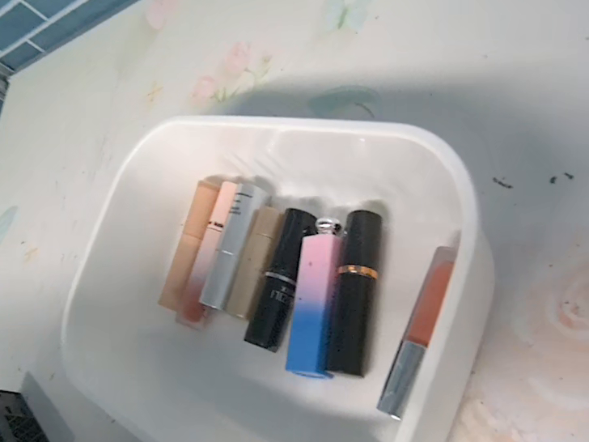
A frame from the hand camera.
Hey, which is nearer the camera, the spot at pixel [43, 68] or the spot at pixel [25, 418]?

the spot at pixel [25, 418]

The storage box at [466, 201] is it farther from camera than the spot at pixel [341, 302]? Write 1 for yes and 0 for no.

0

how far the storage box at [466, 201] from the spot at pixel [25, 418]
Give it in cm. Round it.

roughly 38 cm

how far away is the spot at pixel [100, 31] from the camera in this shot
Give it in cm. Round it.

roughly 60 cm

